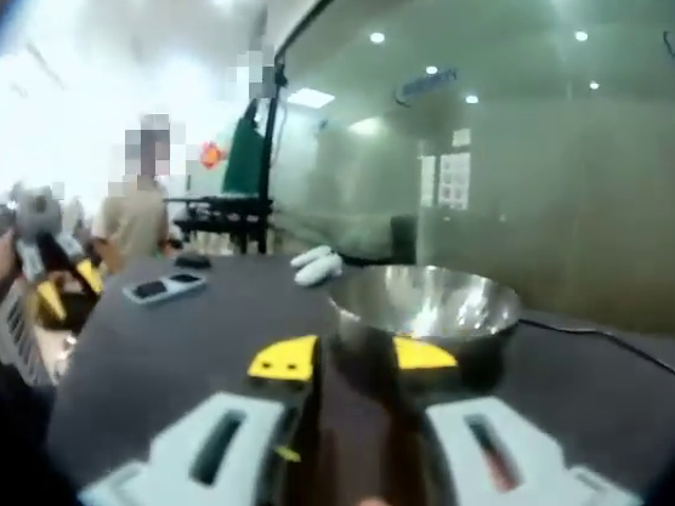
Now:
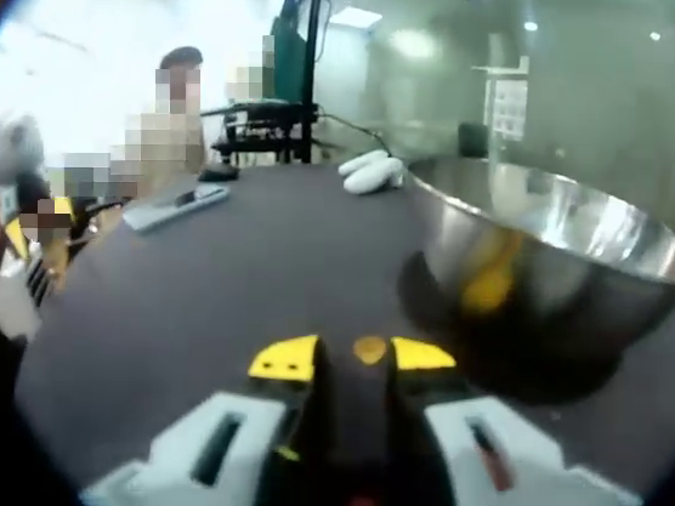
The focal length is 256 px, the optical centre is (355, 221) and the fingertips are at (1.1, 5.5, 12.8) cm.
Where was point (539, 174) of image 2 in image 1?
[424, 272]
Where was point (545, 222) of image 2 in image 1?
[423, 309]
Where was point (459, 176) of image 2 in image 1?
[364, 284]
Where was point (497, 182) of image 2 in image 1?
[391, 284]
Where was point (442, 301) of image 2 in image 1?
[364, 363]
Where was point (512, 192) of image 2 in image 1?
[402, 289]
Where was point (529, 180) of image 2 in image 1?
[416, 278]
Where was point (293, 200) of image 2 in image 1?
[256, 290]
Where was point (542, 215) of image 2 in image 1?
[420, 304]
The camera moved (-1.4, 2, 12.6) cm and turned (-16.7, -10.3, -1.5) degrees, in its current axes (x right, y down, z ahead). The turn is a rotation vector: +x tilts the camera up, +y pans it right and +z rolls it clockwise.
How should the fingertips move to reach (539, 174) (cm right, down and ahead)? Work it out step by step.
In image 1: (424, 272)
Lens distortion: too large to triangulate
Depth ≈ 19.0 cm
Right of the camera ≈ 17.2 cm
Down from the camera ≈ -4.4 cm
Offset = (right, down, depth) − fingertips = (17.2, -4.4, 19.0) − (1.1, 5.5, 12.8) = (16.1, -9.9, 6.2) cm
Is that point where the fingertips would close? no
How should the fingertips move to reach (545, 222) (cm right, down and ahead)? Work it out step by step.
In image 1: (423, 309)
Lens distortion: too large to triangulate
Depth ≈ 17.0 cm
Right of the camera ≈ 15.9 cm
Down from the camera ≈ 0.1 cm
Offset = (right, down, depth) − fingertips = (15.9, 0.1, 17.0) − (1.1, 5.5, 12.8) = (14.8, -5.4, 4.2) cm
Is that point where the fingertips would close? no
